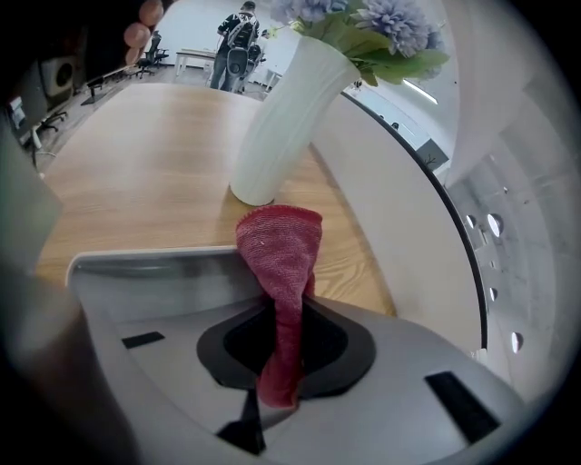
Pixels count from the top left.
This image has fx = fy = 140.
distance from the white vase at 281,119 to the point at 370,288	380 millimeters
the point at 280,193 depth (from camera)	285 millimeters
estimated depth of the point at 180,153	200 millimeters
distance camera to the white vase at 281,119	125 millimeters
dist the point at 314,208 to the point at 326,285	176 millimeters
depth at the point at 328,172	459 millimeters
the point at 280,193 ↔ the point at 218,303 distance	241 millimeters
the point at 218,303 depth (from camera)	84 millimeters
